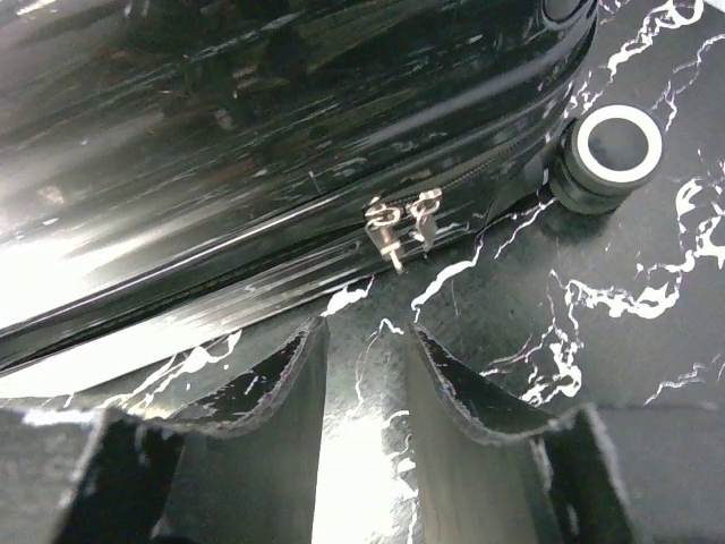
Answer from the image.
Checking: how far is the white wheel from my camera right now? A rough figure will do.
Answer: Looks like 25 centimeters.
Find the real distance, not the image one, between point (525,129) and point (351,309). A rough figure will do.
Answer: They're about 16 centimeters apart.
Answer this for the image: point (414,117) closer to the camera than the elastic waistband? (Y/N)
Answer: I can't tell, because I don't see any elastic waistband.
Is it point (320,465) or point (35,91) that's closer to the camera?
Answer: Point (35,91) is the nearer one.
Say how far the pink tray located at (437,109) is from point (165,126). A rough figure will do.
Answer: I can't see the pink tray here.
